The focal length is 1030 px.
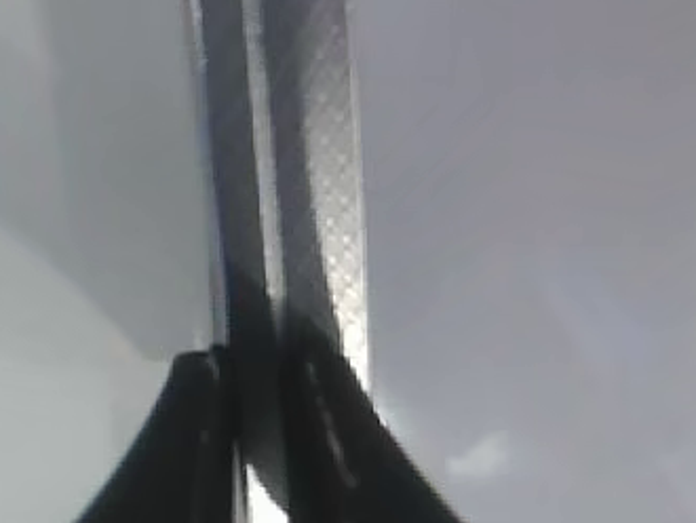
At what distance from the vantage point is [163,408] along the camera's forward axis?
10.2 centimetres

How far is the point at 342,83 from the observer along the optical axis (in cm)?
11.3

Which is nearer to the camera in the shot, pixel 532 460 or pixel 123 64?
pixel 123 64

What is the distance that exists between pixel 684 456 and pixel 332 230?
6.0 cm

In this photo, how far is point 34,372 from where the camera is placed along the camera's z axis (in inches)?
4.85

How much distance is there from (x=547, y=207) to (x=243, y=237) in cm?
3.6

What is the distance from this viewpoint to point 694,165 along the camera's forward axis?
12.6cm

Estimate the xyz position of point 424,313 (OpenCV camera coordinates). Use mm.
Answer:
(9, 6, 129)

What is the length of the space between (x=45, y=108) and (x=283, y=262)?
0.033 meters

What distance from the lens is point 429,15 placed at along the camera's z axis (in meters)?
0.111

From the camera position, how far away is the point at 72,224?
0.115m

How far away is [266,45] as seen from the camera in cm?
10.9

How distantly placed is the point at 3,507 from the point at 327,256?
0.174ft

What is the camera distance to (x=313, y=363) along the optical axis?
4.48 inches

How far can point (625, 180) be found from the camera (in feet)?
0.411

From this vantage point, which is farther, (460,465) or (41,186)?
(460,465)

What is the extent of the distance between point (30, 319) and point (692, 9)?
82 mm

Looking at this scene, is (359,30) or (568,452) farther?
(568,452)

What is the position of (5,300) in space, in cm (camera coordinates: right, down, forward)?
(-4.0, 0.5, 11.8)

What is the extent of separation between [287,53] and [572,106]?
3.3 centimetres

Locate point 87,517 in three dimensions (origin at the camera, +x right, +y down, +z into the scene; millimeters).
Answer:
(-21, 20, 84)
